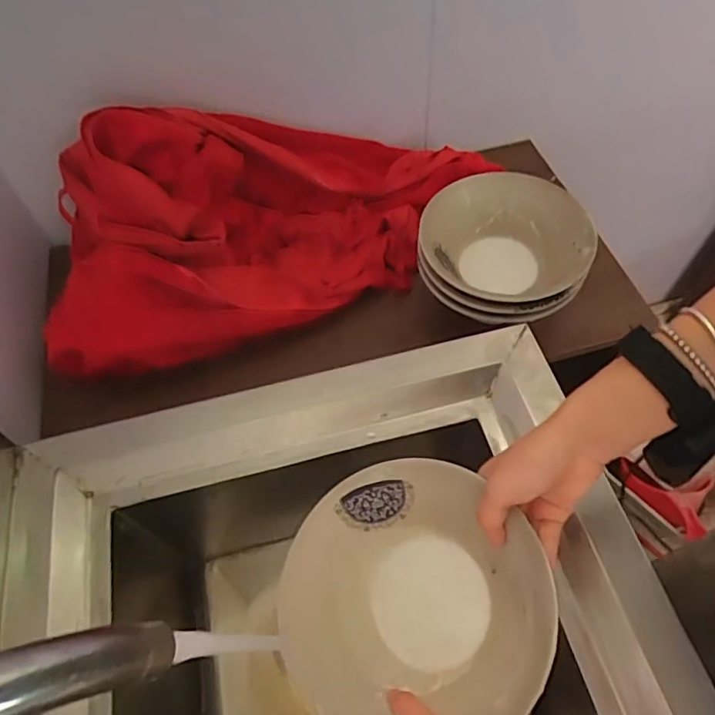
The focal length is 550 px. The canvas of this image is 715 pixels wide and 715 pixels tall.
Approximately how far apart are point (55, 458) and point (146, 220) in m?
0.28

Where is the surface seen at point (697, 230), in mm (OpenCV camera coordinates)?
(774, -289, 1251)

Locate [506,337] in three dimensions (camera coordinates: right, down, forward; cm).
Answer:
(15.8, -2.2, 58.1)

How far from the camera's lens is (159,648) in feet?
0.73

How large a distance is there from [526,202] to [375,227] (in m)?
0.20

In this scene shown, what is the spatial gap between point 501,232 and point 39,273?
2.267ft

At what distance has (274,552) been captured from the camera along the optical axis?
0.73m

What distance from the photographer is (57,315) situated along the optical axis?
65.5 cm

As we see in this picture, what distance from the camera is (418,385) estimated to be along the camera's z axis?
56.6 cm

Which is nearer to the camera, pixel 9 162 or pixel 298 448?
pixel 298 448

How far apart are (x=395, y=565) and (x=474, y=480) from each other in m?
0.10

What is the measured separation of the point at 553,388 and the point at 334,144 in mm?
484

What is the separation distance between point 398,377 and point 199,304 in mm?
255

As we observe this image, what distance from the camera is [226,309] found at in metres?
0.66

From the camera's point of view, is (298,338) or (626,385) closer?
(626,385)

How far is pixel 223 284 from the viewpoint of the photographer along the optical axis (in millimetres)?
659

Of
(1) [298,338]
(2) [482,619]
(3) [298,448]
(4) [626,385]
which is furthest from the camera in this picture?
(1) [298,338]

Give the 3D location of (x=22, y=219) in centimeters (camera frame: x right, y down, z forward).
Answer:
(-48.5, -20.1, 79.7)

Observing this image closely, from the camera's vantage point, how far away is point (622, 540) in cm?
47.4

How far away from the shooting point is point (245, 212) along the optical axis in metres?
0.71

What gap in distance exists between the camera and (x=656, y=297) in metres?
1.45

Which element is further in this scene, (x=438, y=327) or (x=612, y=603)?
(x=438, y=327)

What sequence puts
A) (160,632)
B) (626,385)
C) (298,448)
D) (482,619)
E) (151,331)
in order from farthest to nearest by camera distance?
(151,331)
(298,448)
(482,619)
(626,385)
(160,632)
